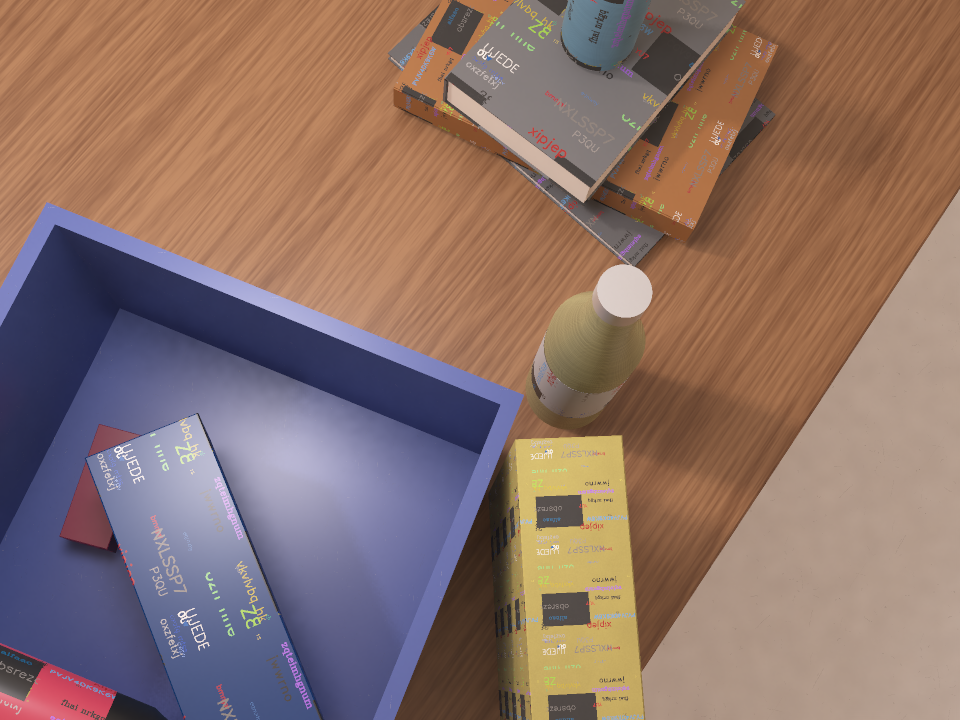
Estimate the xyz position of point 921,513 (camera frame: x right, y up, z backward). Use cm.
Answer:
(54.9, -19.1, -148.6)

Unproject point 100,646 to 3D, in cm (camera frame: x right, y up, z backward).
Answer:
(-25.3, -19.1, -79.7)

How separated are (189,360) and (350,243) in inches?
5.68

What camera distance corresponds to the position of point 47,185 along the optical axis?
87.8cm

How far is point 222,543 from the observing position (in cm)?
72.2

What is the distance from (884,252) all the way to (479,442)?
1.154 feet

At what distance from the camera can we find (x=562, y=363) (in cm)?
72.2

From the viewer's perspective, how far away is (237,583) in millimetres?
716

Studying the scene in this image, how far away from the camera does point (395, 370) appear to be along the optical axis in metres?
0.706

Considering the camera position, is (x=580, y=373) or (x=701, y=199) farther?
(x=701, y=199)

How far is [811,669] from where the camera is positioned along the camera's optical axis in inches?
56.26

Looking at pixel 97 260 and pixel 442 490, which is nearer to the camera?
pixel 97 260

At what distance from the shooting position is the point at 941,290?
1562 millimetres

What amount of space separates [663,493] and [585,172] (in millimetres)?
233

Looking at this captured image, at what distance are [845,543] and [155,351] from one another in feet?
3.115

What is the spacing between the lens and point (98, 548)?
2.666 feet

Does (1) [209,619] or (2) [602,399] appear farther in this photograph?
(2) [602,399]
